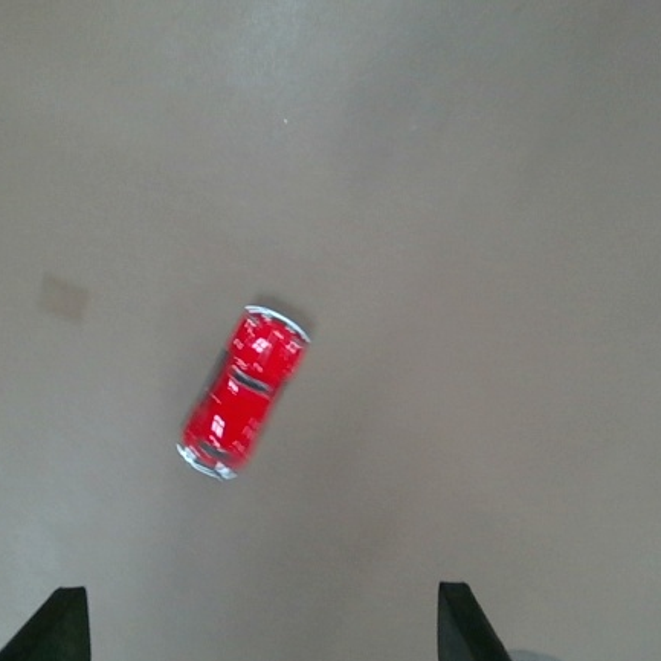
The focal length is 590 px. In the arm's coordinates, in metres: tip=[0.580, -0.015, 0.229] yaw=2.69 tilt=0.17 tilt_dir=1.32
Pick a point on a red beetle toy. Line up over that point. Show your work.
Red beetle toy: pixel (266, 344)
Where the gripper would land: (274, 383)
Error right in the image ~ -0.005 m
Error up in the image ~ 0.026 m
Image right, in the arm's axes = (cos(yaw), sin(yaw)) = (cos(2.69), sin(2.69)) = (-0.900, 0.436)
Image up, in the arm's axes = (-sin(yaw), cos(yaw)) = (-0.436, -0.900)
Move = error right * image right + error up * image up = -0.005 * (-0.900, 0.436) + 0.026 * (-0.436, -0.900) = (-0.007, -0.026) m
Target = tip + move = (0.580, -0.015) + (-0.007, -0.026) = (0.573, -0.041) m
Distance to move = sqrt((-0.007)**2 + (-0.026)**2) = 0.027 m
Lined up before the move (within 0.02 m)? 0.027 >= 0.02, so no
